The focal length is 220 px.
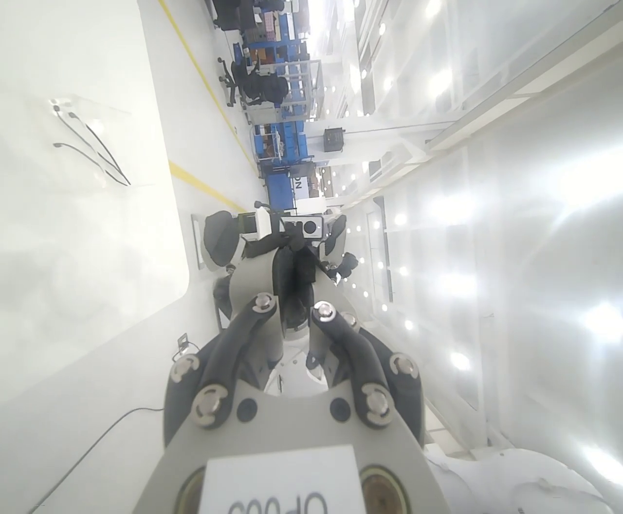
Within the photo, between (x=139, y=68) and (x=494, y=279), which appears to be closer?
(x=139, y=68)

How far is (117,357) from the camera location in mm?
1055

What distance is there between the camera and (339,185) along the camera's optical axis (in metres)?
7.34

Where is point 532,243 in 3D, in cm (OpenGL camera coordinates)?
(336.0, 17.6, -312.8)

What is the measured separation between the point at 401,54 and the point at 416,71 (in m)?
0.62

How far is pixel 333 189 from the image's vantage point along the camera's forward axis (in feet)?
24.28

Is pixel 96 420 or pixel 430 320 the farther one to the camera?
pixel 430 320

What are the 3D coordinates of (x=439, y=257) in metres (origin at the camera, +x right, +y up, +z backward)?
(3.056, -0.041, -4.730)

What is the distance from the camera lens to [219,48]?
11.468ft

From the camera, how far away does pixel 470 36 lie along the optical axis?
363.8cm

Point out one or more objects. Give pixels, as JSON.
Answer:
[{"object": "clear bag", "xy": [104, 115]}]

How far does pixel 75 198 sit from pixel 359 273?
7.60m

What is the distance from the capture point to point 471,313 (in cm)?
413.5

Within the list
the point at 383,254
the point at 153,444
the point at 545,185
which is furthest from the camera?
the point at 383,254

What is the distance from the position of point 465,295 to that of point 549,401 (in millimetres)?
1752

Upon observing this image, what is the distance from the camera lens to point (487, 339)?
12.741 feet

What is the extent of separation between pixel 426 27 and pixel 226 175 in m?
5.04

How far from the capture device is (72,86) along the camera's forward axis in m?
0.26
